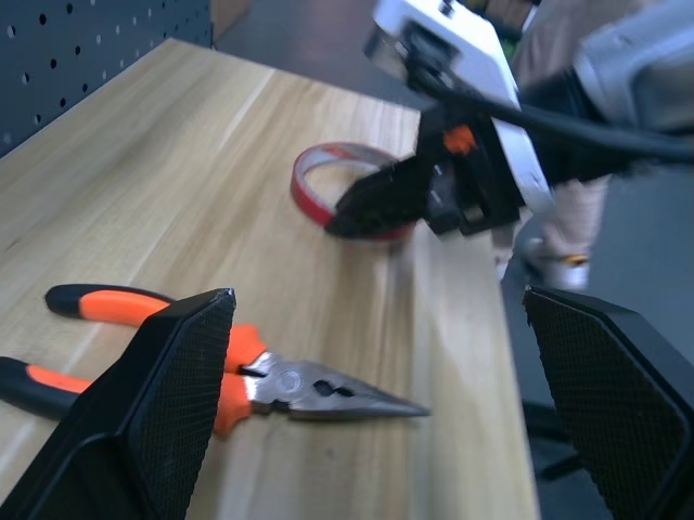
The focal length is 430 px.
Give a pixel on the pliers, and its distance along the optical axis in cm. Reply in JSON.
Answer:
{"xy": [286, 384], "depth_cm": 16.9}

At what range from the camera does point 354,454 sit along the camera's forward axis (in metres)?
0.170

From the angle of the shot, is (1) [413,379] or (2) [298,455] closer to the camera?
(2) [298,455]

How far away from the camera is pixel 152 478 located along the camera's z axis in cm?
6.1

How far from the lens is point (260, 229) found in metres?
0.245

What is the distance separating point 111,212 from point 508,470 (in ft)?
0.762

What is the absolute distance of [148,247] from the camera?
0.216 metres

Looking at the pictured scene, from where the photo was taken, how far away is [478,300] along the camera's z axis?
0.817ft

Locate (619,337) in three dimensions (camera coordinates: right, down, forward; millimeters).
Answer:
(46, 13, 70)

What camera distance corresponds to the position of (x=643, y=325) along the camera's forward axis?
0.072 m

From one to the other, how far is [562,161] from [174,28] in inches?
14.43

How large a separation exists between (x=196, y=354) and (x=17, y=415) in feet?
0.399

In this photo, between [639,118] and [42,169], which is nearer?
[639,118]

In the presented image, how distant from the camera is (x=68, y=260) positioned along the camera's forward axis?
7.87 inches

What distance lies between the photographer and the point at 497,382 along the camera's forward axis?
21.2 cm

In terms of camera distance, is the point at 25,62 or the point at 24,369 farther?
the point at 25,62

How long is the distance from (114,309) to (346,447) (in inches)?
4.40

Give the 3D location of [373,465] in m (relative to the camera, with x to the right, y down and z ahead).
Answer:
(0.011, 0.081, 0.169)
